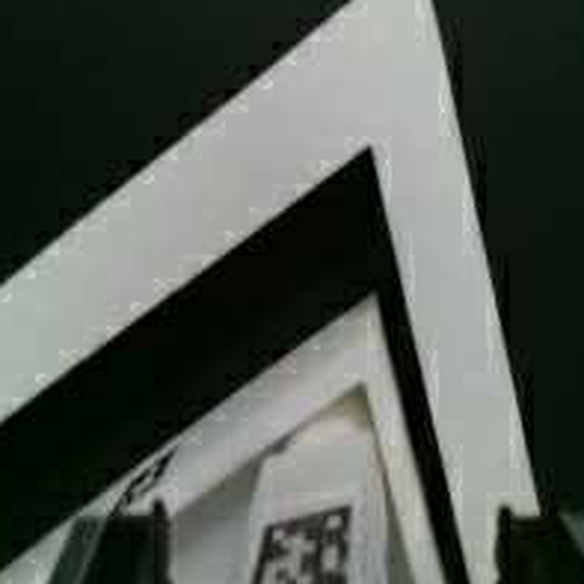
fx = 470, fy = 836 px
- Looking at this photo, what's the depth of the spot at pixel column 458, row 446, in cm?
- about 13 cm
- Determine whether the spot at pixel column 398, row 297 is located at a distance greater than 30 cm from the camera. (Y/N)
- N
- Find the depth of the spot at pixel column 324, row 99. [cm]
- about 12 cm
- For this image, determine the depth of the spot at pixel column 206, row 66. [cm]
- about 15 cm
